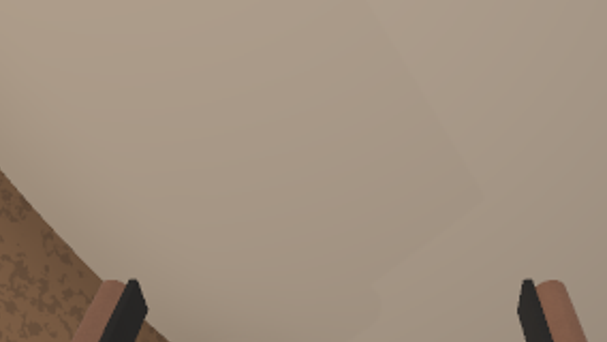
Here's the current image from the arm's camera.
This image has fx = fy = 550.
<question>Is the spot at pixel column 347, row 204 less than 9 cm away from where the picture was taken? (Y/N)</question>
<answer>N</answer>
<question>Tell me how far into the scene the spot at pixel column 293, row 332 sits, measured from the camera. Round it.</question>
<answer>roughly 19 cm</answer>
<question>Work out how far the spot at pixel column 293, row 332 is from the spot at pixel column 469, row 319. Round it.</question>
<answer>roughly 6 cm</answer>
